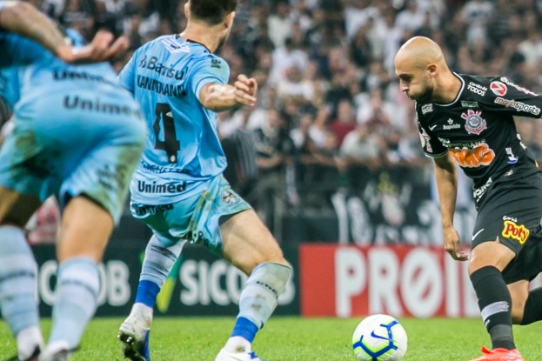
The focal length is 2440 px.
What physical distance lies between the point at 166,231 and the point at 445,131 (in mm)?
2441

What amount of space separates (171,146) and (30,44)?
3742 millimetres

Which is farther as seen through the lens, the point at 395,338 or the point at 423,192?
the point at 423,192

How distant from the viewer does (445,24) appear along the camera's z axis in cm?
4899

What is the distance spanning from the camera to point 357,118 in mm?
42218

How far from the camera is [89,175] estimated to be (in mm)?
11802

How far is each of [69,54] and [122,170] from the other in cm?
90

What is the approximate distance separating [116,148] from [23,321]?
3.14 ft

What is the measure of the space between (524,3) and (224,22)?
36.9 meters

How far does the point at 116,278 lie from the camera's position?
31.7 meters

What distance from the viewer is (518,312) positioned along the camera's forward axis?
17857 mm

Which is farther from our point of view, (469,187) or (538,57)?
(538,57)

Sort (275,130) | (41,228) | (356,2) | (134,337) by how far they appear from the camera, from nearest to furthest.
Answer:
(134,337), (41,228), (275,130), (356,2)

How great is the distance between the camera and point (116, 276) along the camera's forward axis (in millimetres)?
31753

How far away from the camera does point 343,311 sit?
3433 cm

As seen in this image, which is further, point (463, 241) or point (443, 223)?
point (463, 241)

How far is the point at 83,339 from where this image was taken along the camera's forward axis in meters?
21.7

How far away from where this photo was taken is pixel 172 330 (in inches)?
989

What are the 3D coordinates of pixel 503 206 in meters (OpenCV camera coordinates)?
(1.64, 0.18, 17.18)

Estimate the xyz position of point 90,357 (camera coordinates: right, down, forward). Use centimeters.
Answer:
(-130, 127, 1746)

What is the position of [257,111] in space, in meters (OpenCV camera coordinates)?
(-0.22, -1.10, 38.90)

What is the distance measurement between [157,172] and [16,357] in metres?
3.24

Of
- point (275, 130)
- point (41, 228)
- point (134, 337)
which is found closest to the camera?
point (134, 337)
